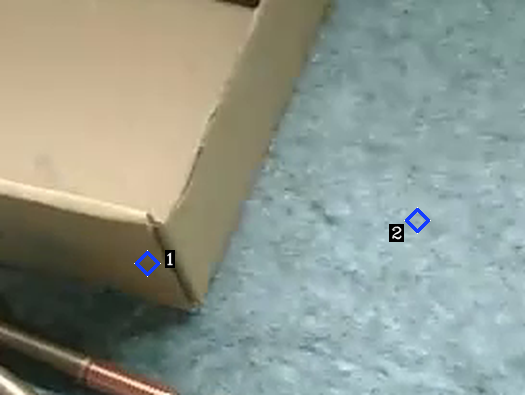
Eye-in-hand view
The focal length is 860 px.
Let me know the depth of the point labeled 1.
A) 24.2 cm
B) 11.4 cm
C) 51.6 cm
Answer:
A) 24.2 cm
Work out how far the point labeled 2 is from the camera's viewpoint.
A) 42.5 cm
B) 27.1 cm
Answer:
B) 27.1 cm
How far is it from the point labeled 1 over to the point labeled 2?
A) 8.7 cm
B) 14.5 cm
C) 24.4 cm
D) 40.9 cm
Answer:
A) 8.7 cm
